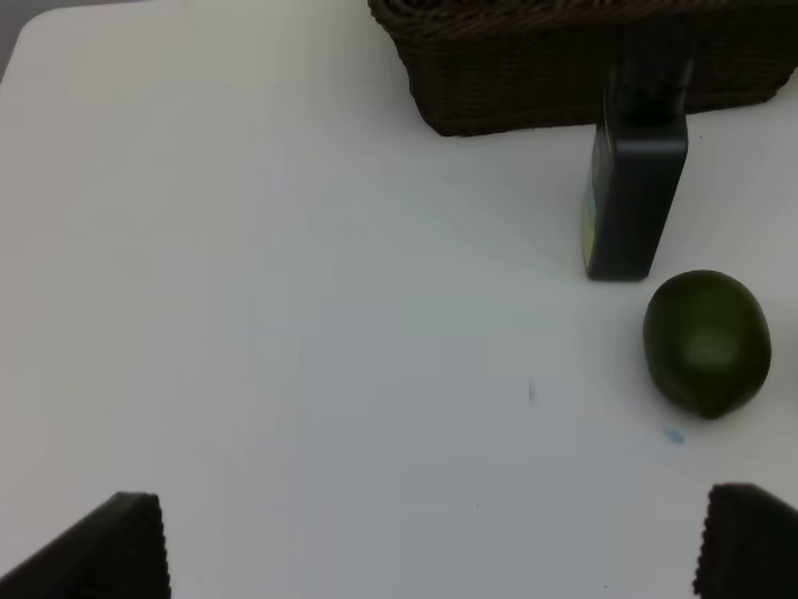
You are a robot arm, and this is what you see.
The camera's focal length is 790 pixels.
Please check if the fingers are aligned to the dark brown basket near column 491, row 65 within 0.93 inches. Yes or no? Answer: no
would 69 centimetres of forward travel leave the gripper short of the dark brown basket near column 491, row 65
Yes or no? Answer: no
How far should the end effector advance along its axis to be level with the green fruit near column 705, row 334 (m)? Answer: around 0.235 metres
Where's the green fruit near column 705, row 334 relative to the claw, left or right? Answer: right
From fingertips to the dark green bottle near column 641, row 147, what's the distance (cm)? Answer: around 28.6 centimetres
